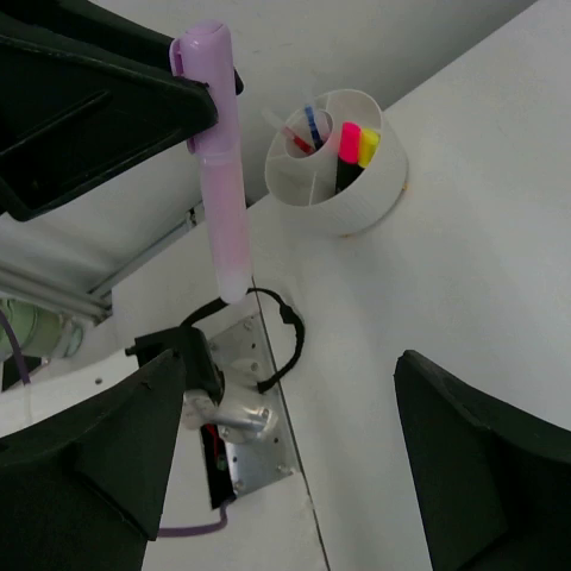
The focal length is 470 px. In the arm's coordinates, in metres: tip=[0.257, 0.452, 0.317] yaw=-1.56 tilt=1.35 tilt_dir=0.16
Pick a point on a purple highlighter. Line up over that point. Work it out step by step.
Purple highlighter: pixel (201, 54)
Going straight down, the gripper lands at: (499, 454)
Offset right in the picture ~ -0.004 m
Offset up in the picture ~ 0.092 m
Picture right, in the arm's axes = (cos(yaw), sin(yaw)) = (cos(-1.56), sin(-1.56)) = (0.011, -1.000)
Picture up, in the arm's axes = (-sin(yaw), cos(yaw)) = (1.000, 0.011)
Move = offset right * picture right + offset up * picture up = -0.004 * (0.011, -1.000) + 0.092 * (1.000, 0.011) = (0.092, 0.005) m
Goal = tip + move = (0.257, 0.452) + (0.092, 0.005) = (0.349, 0.457) m
Distance to move = sqrt(0.092**2 + 0.005**2) = 0.092 m
Lined up already (within 0.02 m)? 0.092 >= 0.02, so no
